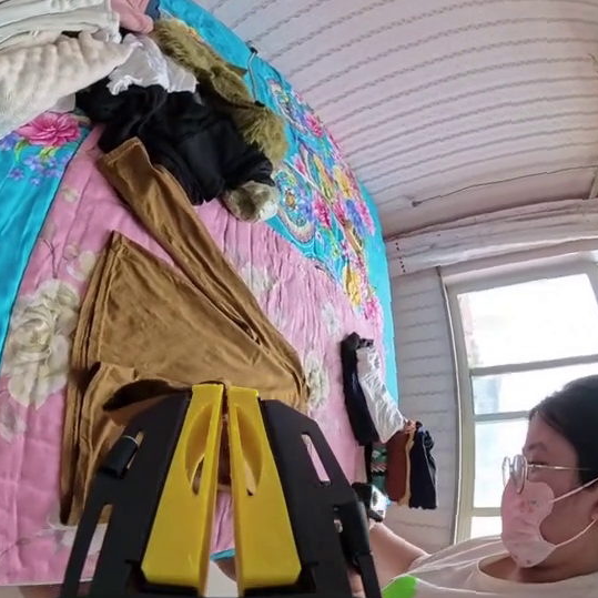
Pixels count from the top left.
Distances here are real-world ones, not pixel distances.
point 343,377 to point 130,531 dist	1.055m.
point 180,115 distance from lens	0.590m.
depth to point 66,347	0.331m.
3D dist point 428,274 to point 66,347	2.453m.
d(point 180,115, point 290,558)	0.741m.
